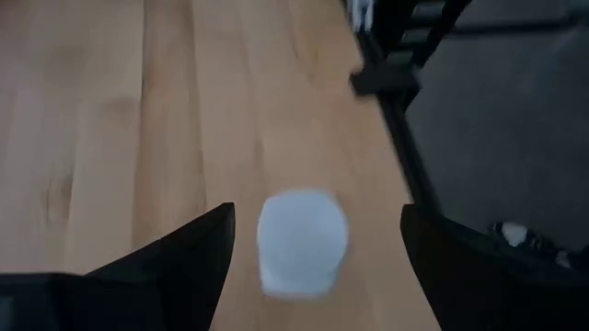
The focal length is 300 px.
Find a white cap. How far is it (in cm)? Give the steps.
Position in the image: (304, 222)
Edges: (302, 189), (302, 297)
Span in pixels = 297 − 189 = 108 px
Actual span ≈ 4.9 cm
Distance = focal length × actual span ÷ span in pixels = 300 × 4.9 ÷ 108 = 13.6 cm
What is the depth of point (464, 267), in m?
0.074
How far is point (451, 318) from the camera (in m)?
0.080
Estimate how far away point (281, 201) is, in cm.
12.8
